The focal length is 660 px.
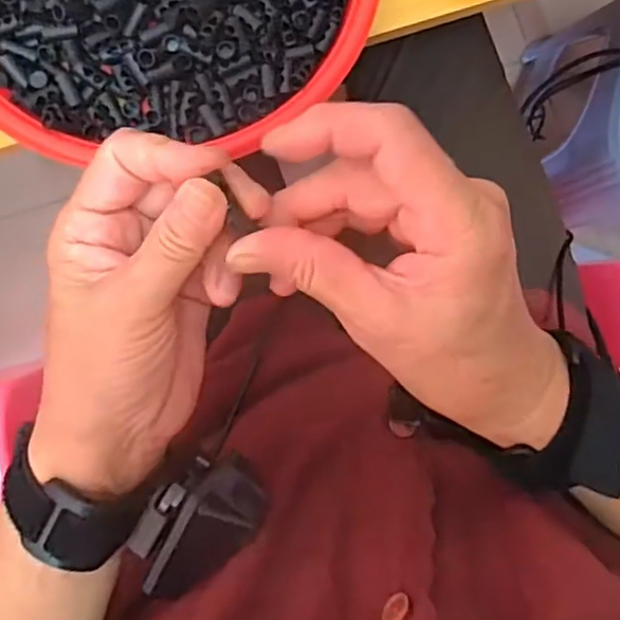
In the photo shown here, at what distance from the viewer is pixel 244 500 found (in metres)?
0.275

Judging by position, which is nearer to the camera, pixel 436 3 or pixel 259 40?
pixel 259 40

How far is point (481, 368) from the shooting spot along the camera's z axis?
23.4 centimetres

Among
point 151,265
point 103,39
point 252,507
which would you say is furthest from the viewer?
point 103,39

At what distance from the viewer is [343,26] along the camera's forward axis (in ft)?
1.099

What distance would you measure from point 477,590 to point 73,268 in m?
0.199

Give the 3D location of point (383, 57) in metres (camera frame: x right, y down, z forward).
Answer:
(0.055, -0.189, 0.472)

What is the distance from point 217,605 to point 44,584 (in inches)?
2.67

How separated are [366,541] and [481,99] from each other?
0.322m

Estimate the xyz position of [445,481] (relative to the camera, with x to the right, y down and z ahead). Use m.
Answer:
(0.062, 0.076, 0.317)

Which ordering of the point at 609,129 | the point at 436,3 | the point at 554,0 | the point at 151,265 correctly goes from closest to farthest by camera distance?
the point at 151,265 < the point at 436,3 < the point at 609,129 < the point at 554,0

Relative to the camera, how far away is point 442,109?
470mm

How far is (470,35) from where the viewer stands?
1.551 feet

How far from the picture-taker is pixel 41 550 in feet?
0.871

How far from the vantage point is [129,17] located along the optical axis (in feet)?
1.074

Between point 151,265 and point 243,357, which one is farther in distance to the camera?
point 243,357

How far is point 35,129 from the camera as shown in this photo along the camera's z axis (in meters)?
0.324

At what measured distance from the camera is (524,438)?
256 mm

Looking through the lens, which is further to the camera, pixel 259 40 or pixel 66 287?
pixel 259 40

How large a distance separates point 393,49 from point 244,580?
365 millimetres

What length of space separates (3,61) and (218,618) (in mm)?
275

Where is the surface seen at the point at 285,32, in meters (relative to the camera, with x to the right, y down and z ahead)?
(-0.013, -0.149, 0.336)

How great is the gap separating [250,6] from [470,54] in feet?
0.685
